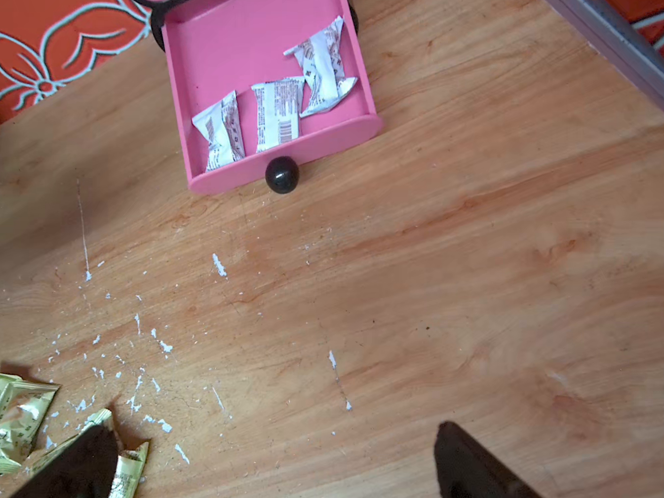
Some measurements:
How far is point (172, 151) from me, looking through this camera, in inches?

15.2 in

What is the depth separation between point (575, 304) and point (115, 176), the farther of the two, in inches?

4.9 in

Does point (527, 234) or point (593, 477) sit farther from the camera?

point (527, 234)

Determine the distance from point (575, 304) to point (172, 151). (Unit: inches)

16.2 in

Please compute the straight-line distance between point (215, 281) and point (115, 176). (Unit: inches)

8.5 in

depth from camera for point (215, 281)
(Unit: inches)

12.2 in

